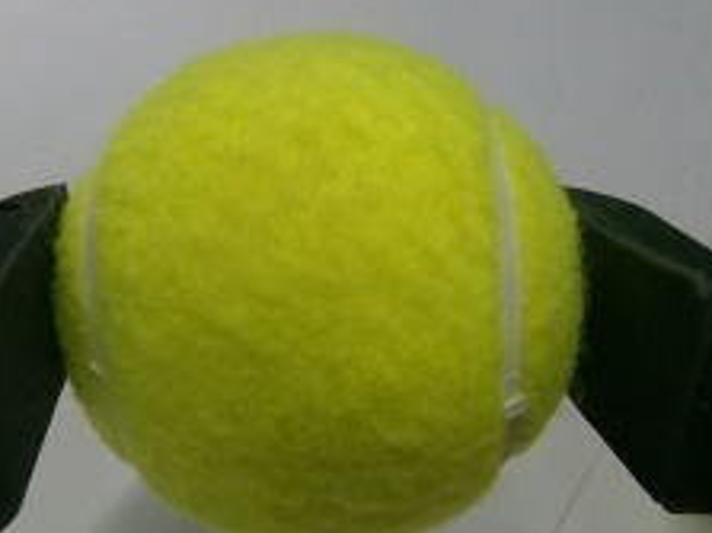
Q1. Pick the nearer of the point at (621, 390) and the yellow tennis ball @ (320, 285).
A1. yellow tennis ball @ (320, 285)

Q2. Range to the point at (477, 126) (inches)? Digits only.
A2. 2.6

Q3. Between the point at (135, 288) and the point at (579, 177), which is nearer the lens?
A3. point at (135, 288)

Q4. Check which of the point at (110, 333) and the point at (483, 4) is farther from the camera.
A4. point at (483, 4)

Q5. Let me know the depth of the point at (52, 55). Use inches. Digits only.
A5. 8.5

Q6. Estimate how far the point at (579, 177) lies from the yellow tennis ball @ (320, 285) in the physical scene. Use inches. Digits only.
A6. 8.4

